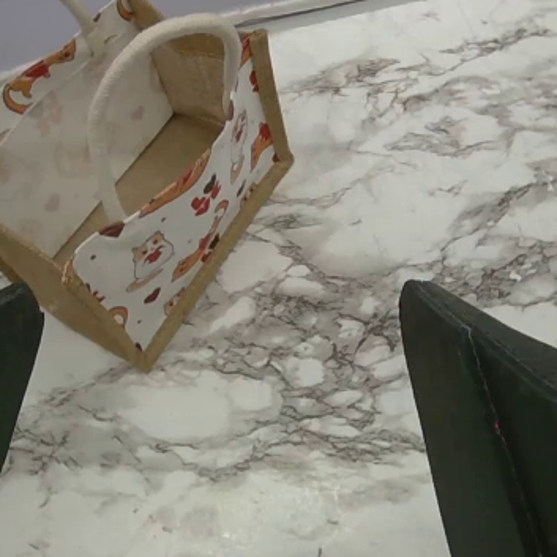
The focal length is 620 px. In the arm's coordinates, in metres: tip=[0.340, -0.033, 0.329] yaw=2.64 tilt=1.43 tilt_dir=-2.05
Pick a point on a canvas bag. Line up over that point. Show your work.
Canvas bag: pixel (150, 115)
Where the gripper would land: (301, 490)
Offset right in the image: about -0.116 m
Offset up in the image: about 0.305 m
Image right, in the arm's axes = (cos(yaw), sin(yaw)) = (cos(2.64), sin(2.64)) = (-0.877, 0.481)
Image up, in the arm's axes = (-sin(yaw), cos(yaw)) = (-0.481, -0.877)
Move = offset right * image right + offset up * image up = -0.116 * (-0.877, 0.481) + 0.305 * (-0.481, -0.877) = (-0.045, -0.323) m
Goal = tip + move = (0.340, -0.033) + (-0.045, -0.323) = (0.295, -0.356) m
Length of the move = sqrt((-0.045)^2 + (-0.323)^2) = 0.326 m
Already lined up (within 0.02 m)? 0.326 >= 0.02, so no
